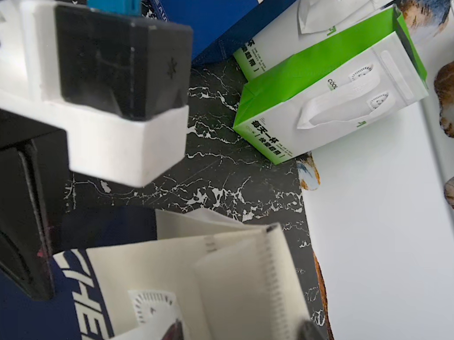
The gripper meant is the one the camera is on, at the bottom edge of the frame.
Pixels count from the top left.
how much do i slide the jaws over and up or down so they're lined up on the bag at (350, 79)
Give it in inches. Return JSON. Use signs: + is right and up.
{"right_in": 5.3, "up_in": 0.6}

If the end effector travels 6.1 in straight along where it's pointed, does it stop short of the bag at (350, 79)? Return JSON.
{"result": true}

